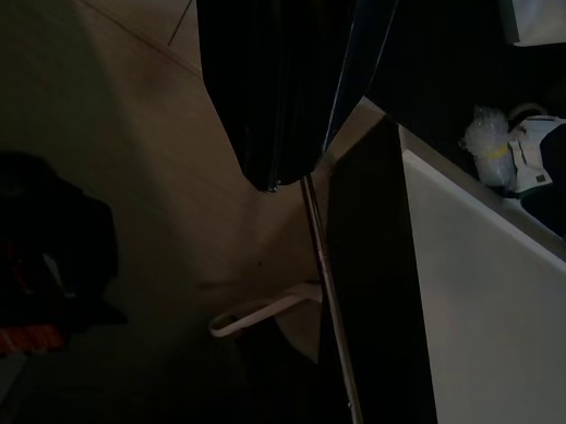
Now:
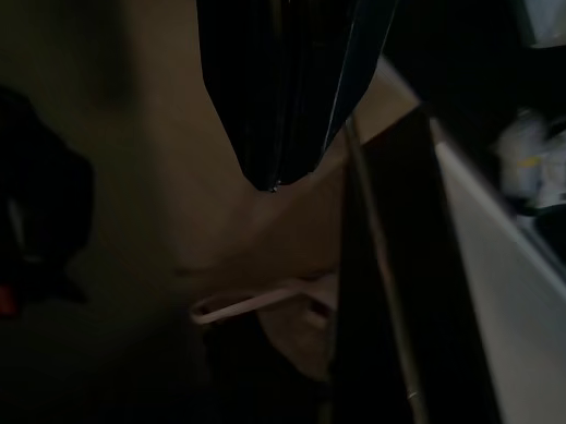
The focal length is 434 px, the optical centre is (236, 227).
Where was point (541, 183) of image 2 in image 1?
[516, 169]
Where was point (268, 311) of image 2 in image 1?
[283, 315]
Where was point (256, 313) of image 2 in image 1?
[274, 318]
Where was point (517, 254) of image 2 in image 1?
[499, 242]
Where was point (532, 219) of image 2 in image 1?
[519, 202]
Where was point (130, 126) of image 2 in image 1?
[132, 171]
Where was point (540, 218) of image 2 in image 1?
[524, 200]
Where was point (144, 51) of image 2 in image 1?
[129, 107]
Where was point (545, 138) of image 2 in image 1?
[508, 129]
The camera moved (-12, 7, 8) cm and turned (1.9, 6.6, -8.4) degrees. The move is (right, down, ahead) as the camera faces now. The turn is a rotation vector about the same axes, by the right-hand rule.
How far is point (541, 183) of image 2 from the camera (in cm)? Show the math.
Same point in image 1: (516, 169)
Lens distortion: small
Without the rotation = (516, 169) rotated by (-1.9, -6.6, 8.4) degrees = (453, 222)
Parallax in x = 453 - 541 = -88 px
Pixels from centre = 453 - 236 = 217 px
Depth = (focal length * move right - pixels from centre * move ahead) / parallax = (434 * (-12) - 217 * 8) / (-88) = (-5208 - 1736) / (-88) = -6944 / (-88) = 78.9 cm
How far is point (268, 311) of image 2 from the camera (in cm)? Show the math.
Same point in image 1: (283, 315)
Lens distortion: small
Without the rotation = (283, 315) rotated by (-1.9, -6.6, 8.4) degrees = (219, 332)
Parallax in x = 219 - 268 = -49 px
Pixels from centre = 219 - 236 = -17 px
Depth = (focal length * move right - pixels from centre * move ahead) / parallax = (434 * (-12) - (-17) * 8) / (-49) = (-5208 - (-136)) / (-49) = -5072 / (-49) = 103.5 cm
